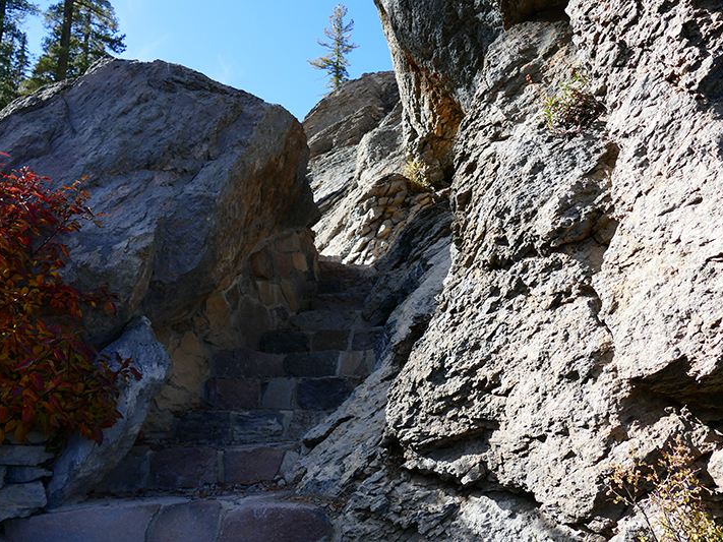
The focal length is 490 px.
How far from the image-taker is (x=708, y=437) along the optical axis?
1.56 m

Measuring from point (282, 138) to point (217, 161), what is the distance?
2.60ft

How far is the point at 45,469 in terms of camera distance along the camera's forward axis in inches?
101

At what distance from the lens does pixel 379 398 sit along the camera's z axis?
308cm

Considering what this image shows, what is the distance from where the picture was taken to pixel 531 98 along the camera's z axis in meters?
2.86

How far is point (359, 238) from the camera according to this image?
8.23m

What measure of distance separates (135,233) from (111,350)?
75 cm

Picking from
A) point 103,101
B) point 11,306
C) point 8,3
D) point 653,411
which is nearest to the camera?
point 653,411

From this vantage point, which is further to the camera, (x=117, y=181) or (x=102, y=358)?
(x=117, y=181)

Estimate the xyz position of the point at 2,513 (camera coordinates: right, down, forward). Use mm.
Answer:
(-1697, 1145, 2341)

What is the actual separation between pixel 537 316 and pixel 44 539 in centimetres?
252

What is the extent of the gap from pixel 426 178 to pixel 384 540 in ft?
20.5

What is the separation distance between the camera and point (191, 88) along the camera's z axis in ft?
14.1

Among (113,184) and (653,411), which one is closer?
(653,411)

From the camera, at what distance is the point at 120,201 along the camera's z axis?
335 centimetres

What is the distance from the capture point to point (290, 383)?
3.90 metres

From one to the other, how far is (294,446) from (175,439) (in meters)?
0.84

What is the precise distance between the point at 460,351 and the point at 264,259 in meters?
3.01

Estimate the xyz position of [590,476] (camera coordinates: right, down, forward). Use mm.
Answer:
(815, 731, 1719)

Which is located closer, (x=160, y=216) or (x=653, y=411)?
(x=653, y=411)

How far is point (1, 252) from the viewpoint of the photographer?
266cm

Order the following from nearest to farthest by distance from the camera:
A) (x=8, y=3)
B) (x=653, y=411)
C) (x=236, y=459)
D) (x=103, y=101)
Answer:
(x=653, y=411)
(x=236, y=459)
(x=103, y=101)
(x=8, y=3)

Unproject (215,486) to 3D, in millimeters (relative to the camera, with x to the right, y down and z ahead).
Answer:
(-893, 1317, 2997)
